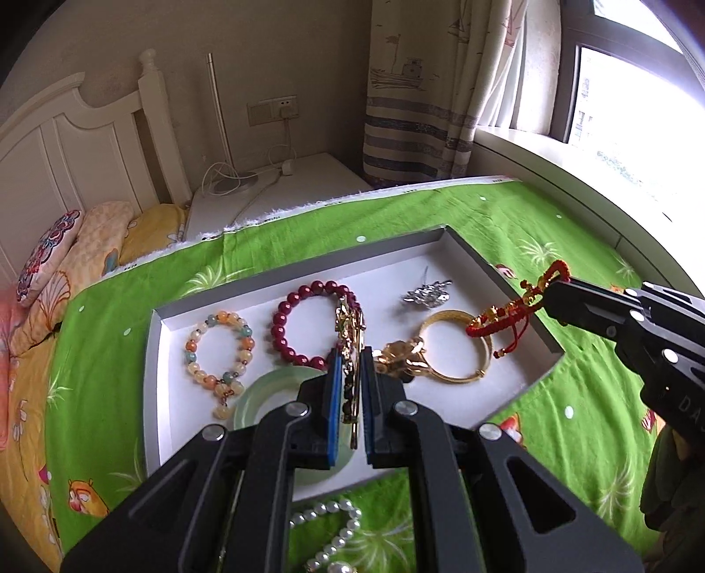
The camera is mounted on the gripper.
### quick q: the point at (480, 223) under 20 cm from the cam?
no

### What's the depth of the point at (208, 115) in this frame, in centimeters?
about 66.1 cm

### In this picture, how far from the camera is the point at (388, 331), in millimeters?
about 206 mm

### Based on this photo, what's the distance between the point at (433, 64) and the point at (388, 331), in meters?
about 0.717 m

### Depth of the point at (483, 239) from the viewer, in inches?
about 11.4 in

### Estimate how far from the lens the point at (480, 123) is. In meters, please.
about 0.514 m

